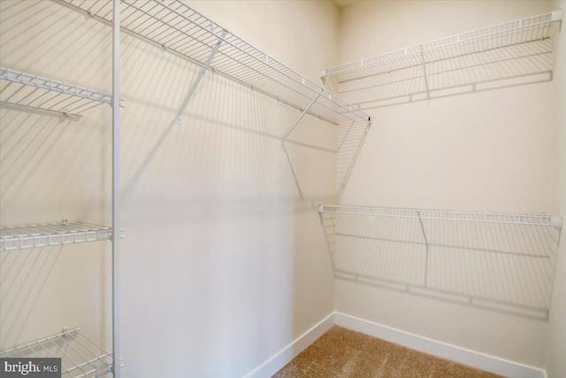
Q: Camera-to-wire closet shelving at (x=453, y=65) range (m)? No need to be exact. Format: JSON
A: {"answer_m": 1.8}
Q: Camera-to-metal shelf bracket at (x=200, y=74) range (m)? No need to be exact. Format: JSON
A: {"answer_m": 1.2}
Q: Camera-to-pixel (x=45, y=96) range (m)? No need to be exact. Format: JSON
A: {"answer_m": 0.9}
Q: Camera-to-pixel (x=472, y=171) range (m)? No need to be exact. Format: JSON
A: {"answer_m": 1.7}
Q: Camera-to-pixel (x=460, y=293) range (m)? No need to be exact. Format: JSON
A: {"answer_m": 1.7}
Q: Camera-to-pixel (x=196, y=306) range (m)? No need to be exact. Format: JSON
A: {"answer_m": 1.3}
